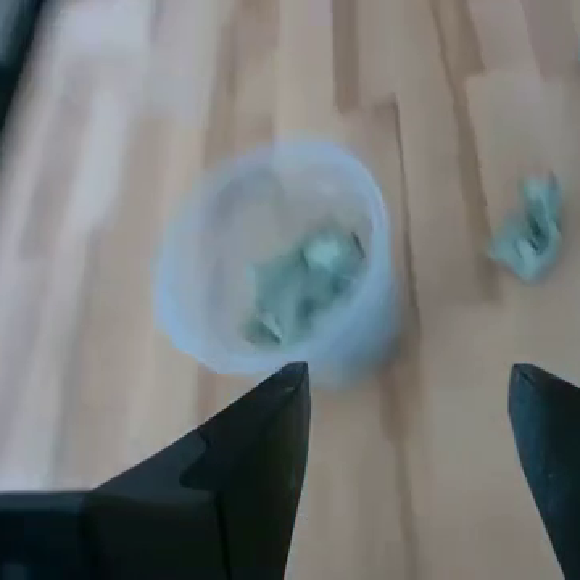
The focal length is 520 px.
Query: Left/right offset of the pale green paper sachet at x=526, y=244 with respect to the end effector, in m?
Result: Right 0.071 meters.
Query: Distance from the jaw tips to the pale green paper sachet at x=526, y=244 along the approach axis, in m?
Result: 0.160 meters.
